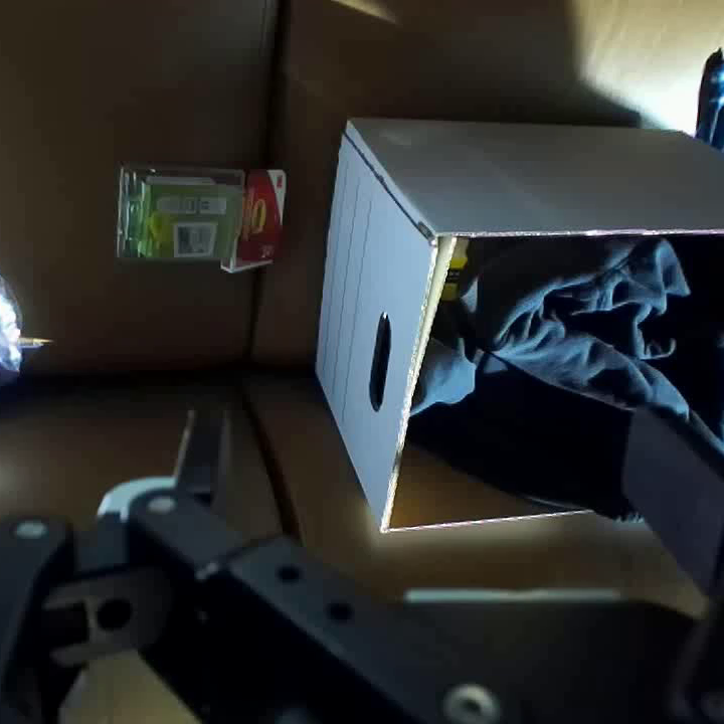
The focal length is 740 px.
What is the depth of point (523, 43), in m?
0.75
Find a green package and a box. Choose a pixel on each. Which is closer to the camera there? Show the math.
Green package: pixel (181, 202), depth ≈ 72.2 cm
Box: pixel (444, 182), depth ≈ 62.4 cm
Depths: 62.4 < 72.2
Answer: box
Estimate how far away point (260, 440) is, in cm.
84.0
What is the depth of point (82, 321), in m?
0.78
